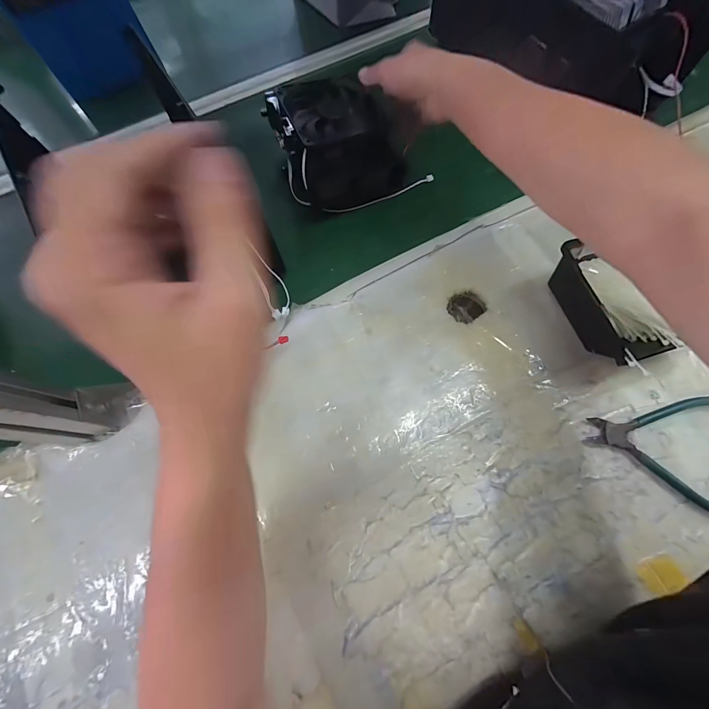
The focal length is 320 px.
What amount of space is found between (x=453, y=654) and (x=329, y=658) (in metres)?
0.108

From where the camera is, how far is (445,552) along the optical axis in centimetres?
30.1

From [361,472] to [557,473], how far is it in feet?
0.638

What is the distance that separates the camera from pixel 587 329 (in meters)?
0.342

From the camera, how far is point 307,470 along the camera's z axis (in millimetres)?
329

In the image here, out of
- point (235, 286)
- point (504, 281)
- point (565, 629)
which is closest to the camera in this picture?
point (235, 286)

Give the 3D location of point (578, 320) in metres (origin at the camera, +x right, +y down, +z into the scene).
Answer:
(0.245, -0.038, 0.351)

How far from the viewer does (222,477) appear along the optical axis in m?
0.149

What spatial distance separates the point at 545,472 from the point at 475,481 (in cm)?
7.1

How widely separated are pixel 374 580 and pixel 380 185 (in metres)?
0.466

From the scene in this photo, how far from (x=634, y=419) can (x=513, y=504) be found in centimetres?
15.4

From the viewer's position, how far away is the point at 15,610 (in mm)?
304

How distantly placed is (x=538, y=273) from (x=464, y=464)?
245 mm

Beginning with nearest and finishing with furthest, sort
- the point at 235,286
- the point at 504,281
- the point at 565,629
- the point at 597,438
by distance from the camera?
the point at 235,286, the point at 565,629, the point at 597,438, the point at 504,281

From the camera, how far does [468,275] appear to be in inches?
15.61

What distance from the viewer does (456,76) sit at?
31.1 cm

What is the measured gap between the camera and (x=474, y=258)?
405 millimetres

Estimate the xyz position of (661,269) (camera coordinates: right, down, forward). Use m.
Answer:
(0.195, -0.054, 0.204)

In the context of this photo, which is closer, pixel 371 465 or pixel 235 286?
pixel 235 286

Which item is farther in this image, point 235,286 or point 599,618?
point 599,618

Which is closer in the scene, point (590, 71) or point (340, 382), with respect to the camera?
point (340, 382)

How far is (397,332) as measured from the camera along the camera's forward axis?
37.3cm

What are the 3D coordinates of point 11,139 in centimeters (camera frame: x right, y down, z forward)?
(-39.5, -24.8, 36.9)
